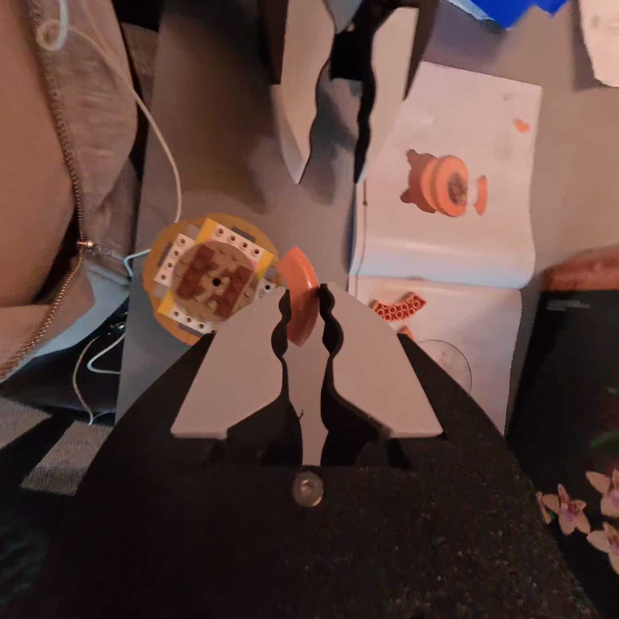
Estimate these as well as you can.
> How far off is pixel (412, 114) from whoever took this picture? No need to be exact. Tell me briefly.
9 in or so.
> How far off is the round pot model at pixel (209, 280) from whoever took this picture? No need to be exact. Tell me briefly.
6 in or so.
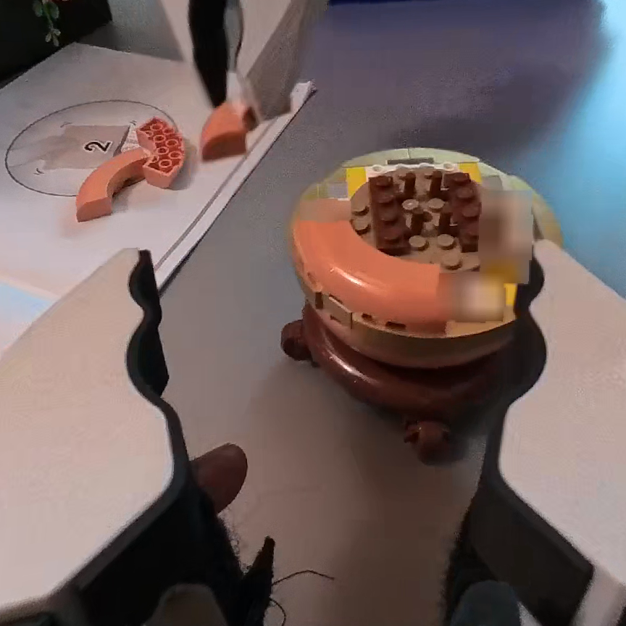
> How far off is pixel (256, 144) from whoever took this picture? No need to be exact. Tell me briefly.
12 in or so.
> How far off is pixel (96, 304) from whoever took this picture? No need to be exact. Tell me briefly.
4 in or so.
